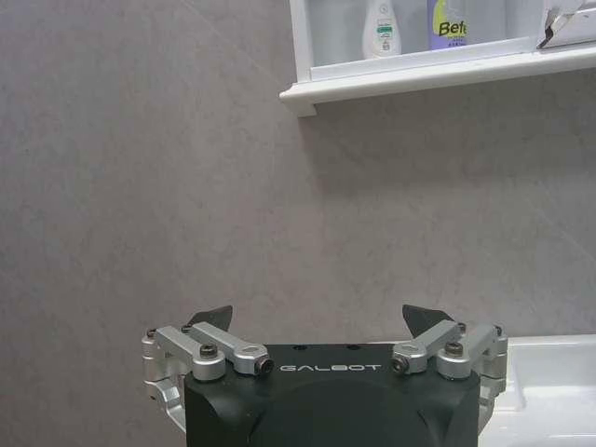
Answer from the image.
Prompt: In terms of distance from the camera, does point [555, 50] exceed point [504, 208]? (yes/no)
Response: No.

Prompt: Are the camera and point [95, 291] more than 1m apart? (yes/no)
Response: No.

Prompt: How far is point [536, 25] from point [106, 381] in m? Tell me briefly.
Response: About 0.845m, straight-line.

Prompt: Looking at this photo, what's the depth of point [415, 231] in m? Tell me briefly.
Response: 0.549m.

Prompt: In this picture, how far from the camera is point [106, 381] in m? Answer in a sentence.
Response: I'd say 0.670m.

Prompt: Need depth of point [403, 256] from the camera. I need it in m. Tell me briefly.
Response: About 0.557m.

